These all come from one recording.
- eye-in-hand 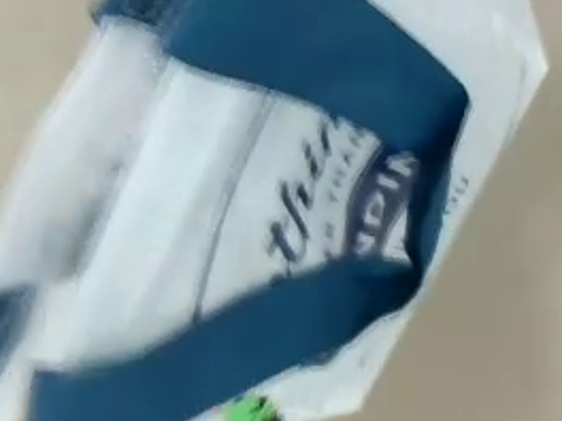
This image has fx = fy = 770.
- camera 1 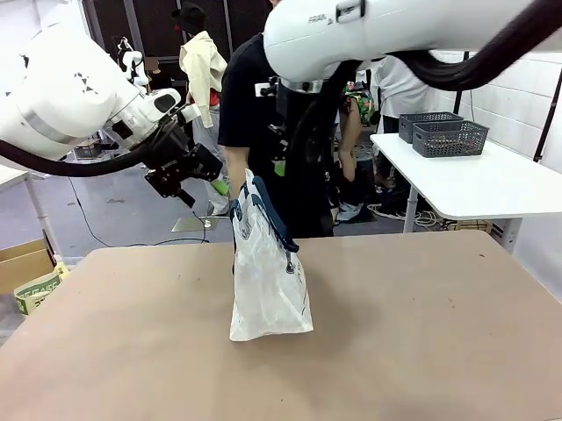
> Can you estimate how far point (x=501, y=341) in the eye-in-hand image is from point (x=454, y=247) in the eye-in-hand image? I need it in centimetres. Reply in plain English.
Roughly 6.4 cm.
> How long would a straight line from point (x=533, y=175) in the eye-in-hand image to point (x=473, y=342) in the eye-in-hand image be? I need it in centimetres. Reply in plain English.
10.7 cm or so.
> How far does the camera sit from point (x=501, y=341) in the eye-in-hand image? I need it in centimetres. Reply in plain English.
44.4 cm from the camera.
